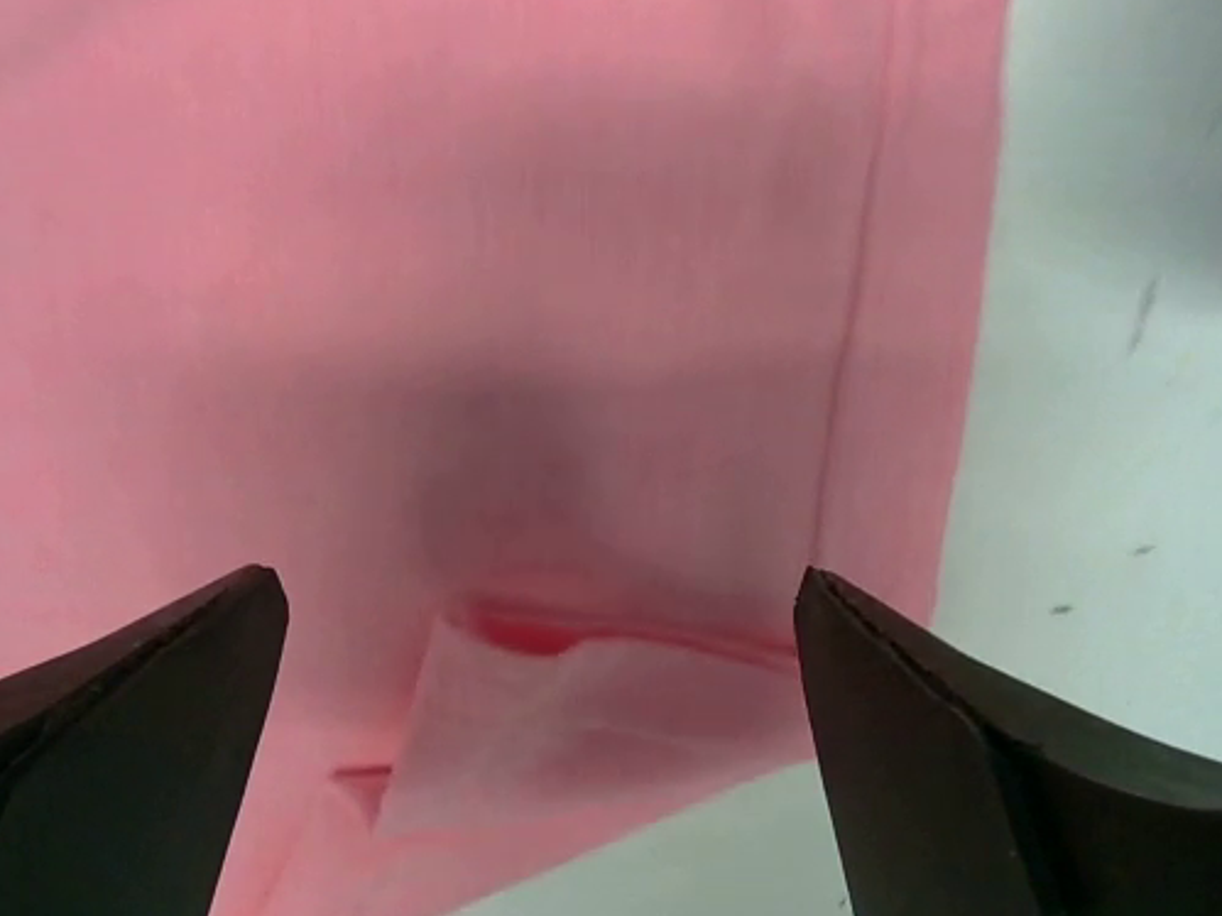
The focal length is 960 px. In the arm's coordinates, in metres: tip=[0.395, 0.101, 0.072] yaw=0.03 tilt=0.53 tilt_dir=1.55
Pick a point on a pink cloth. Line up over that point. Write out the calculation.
Pink cloth: at (483, 255)
Where the gripper would land: (541, 468)
Gap right in the image: about -0.011 m
Gap up in the image: about 0.044 m
Image right, in the arm's axes = (cos(yaw), sin(yaw)) = (cos(0.03), sin(0.03)) = (1.000, 0.030)
Image up, in the arm's axes = (-sin(yaw), cos(yaw)) = (-0.030, 1.000)
Move = gap right * image right + gap up * image up = -0.011 * (1.000, 0.030) + 0.044 * (-0.030, 1.000) = (-0.012, 0.044) m
New position = tip + move = (0.395, 0.101) + (-0.012, 0.044) = (0.383, 0.145) m
Length of the move = sqrt((-0.012)^2 + 0.044^2) = 0.046 m
Lined up before moving (within 0.02 m)? 0.046 >= 0.02, so no
